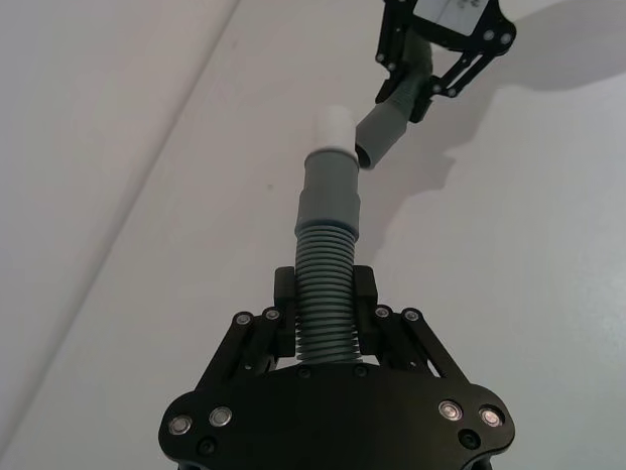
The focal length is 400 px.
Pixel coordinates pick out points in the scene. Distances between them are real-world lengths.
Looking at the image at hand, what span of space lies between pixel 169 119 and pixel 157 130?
0.067ft

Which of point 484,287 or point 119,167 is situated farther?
point 119,167

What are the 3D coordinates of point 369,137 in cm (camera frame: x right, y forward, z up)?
(3.2, 22.2, 5.4)

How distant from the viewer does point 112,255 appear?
344mm

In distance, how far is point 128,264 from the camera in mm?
338

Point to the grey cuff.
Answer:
(329, 188)

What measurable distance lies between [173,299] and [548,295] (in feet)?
0.902

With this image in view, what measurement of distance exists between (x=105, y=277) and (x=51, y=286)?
0.046 meters

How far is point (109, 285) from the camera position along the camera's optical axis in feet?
1.070

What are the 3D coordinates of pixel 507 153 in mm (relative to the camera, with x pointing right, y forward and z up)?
(165, 336, 69)

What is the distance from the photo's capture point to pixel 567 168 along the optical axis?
0.317 m

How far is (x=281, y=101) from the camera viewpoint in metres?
0.432

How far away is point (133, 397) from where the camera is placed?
268 mm

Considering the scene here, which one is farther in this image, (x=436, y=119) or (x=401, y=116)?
(x=436, y=119)

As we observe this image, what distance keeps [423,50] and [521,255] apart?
16.2 cm

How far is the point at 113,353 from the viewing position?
0.950 feet

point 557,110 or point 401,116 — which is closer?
point 401,116

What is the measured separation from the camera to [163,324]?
300mm
